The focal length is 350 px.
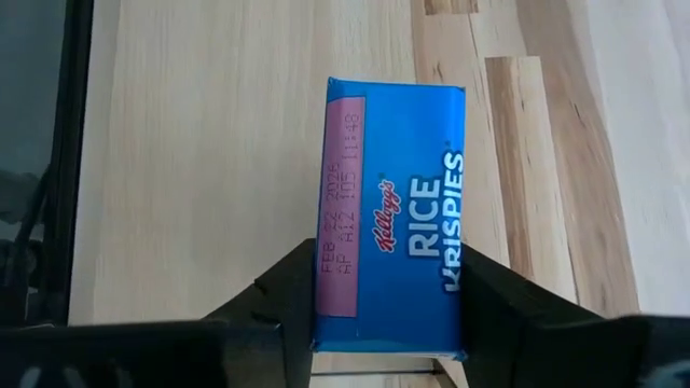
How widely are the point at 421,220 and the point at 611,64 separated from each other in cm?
29.2

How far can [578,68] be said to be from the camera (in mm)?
276

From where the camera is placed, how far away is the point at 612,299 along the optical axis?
0.810 feet

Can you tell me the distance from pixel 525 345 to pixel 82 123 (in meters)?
0.324

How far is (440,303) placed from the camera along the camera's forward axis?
0.269ft

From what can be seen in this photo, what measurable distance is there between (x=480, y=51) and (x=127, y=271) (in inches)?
11.60

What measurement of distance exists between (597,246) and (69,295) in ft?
1.250

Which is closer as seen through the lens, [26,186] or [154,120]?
[154,120]

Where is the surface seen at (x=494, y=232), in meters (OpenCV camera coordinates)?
(0.104, 0.027, 0.255)

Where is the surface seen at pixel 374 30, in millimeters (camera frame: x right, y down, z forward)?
(16, -110, 234)

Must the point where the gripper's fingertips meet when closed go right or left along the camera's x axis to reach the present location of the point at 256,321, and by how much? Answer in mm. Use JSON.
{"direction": "left", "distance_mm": 27}

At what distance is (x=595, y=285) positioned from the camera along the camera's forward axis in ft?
0.816

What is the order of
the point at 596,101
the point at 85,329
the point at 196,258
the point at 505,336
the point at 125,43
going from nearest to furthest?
the point at 85,329 < the point at 505,336 < the point at 196,258 < the point at 125,43 < the point at 596,101

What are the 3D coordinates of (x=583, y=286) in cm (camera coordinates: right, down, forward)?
(16.6, 6.5, 24.8)

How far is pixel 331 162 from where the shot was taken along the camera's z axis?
0.089 m

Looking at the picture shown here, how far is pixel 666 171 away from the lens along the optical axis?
26.2 cm

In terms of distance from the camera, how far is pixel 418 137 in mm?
87

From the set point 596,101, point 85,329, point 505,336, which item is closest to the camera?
point 85,329

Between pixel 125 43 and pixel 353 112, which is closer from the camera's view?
pixel 353 112

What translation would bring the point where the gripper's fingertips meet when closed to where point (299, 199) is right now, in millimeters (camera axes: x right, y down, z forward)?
(-43, -16, 108)

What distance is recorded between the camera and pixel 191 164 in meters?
0.220

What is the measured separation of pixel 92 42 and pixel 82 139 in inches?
3.16

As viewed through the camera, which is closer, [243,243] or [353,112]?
[353,112]

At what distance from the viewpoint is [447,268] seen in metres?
0.083

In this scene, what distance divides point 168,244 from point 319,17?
17.6 cm

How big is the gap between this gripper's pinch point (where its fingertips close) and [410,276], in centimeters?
2.7

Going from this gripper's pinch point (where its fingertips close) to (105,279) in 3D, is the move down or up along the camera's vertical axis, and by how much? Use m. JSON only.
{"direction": "down", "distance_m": 0.032}
